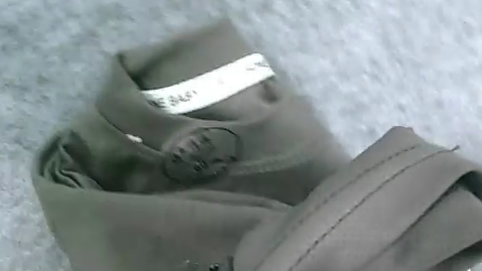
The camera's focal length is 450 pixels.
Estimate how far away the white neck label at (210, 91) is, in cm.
16.4
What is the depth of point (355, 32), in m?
0.203
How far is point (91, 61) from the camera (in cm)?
18.9
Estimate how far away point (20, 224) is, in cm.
18.8
